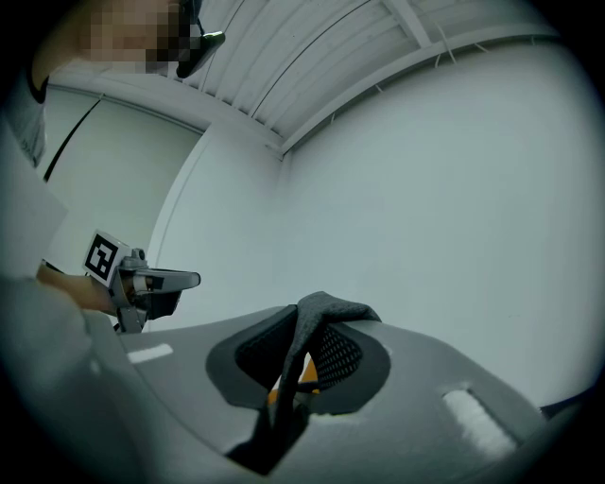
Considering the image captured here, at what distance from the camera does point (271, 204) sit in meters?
1.498

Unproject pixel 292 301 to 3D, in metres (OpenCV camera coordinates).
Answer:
(-0.075, 0.418, 0.936)

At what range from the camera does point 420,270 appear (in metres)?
0.458

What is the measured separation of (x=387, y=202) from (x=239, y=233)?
3.883 ft

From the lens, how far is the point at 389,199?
63.1 centimetres

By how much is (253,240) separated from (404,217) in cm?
121.2

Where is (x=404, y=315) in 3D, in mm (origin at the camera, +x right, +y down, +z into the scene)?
(392, 292, 452)

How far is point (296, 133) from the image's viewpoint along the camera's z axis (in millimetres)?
1347

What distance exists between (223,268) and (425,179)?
58.59 inches

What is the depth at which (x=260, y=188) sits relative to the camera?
4.691 ft

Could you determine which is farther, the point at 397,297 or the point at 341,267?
the point at 341,267

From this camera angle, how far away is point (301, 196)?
1.209 metres

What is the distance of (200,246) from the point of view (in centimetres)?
103.3

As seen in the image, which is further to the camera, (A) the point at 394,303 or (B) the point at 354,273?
(B) the point at 354,273

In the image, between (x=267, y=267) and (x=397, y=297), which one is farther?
(x=267, y=267)

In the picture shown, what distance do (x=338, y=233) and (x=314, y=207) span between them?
326 millimetres

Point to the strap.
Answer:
(334,308)

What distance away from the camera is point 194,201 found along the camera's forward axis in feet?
3.357
